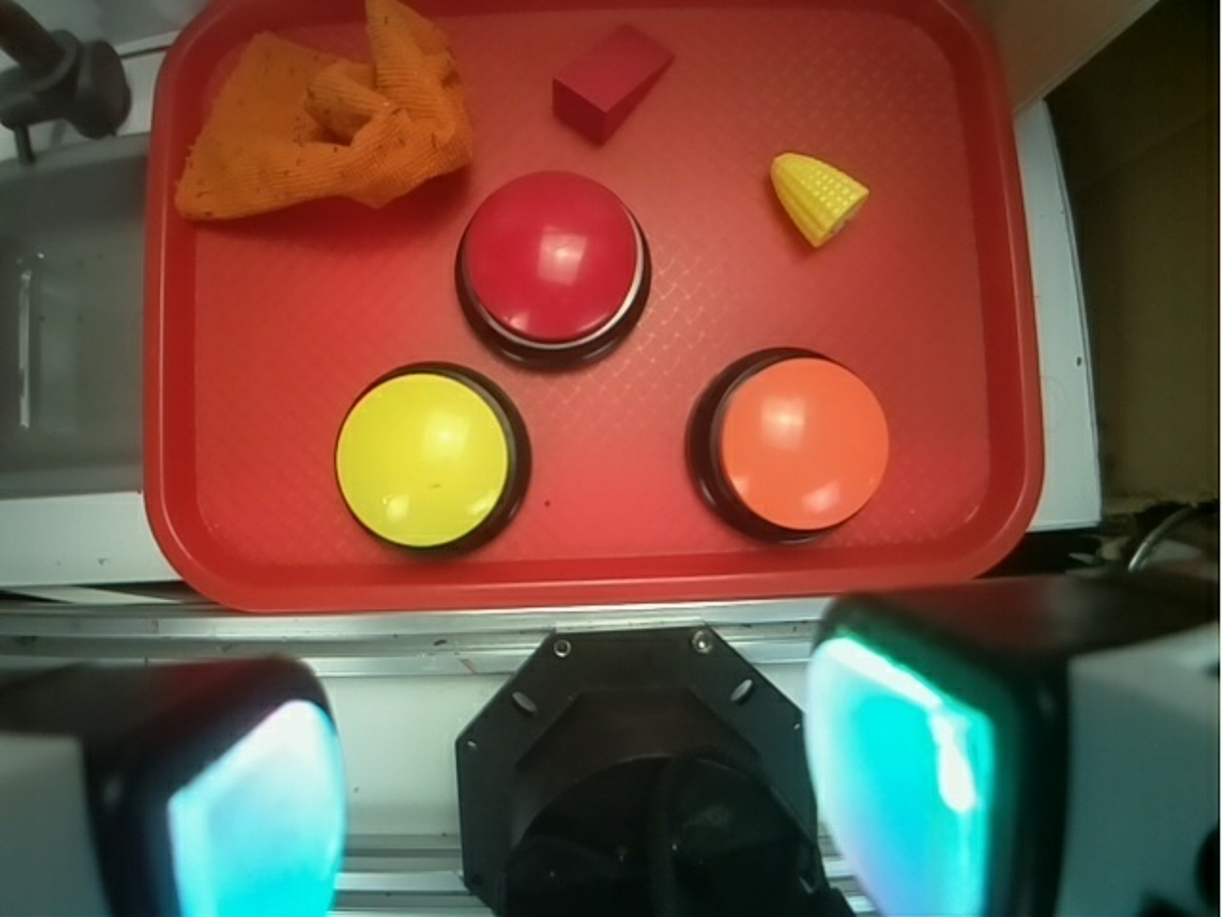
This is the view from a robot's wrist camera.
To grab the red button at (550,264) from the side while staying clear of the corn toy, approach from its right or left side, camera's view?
left

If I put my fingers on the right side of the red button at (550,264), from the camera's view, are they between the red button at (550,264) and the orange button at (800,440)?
yes

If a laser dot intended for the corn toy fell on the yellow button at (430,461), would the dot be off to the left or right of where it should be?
left

